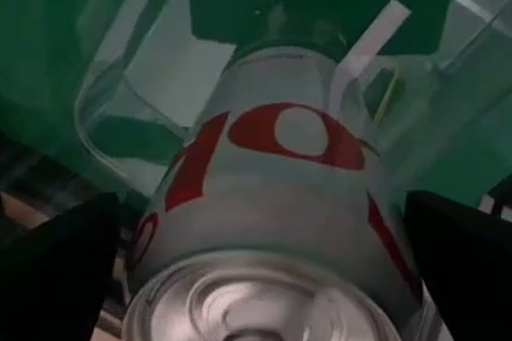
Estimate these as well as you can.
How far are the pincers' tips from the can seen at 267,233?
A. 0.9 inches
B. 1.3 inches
B
